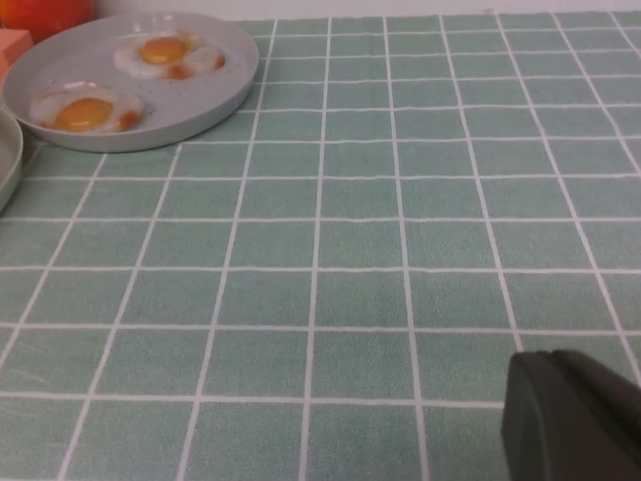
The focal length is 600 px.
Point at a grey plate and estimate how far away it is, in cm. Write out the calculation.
Position in the image: (193, 102)
Opposite edges: (2, 101), (257, 64)
Size in pixels = √((257 - 2)² + (101 - 64)²) = 258 px
Physical size ≈ 18.9 cm
Depth = focal length · physical size / size in pixels = 600 · 18.9 / 258 = 44.0 cm
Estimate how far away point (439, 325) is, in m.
0.29
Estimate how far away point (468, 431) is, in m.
0.25
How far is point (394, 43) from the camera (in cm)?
51.3
